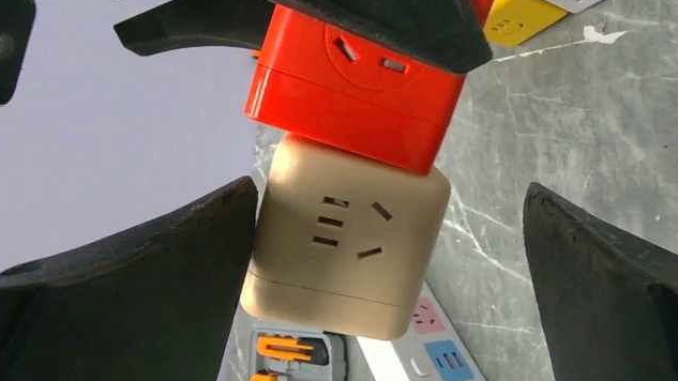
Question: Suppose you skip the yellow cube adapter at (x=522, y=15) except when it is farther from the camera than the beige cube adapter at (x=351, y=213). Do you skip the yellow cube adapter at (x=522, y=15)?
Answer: No.

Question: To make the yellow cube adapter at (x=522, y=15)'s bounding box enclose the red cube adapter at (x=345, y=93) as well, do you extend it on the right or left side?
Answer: Left.

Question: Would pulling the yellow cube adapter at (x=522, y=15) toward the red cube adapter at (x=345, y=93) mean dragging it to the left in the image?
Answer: Yes.

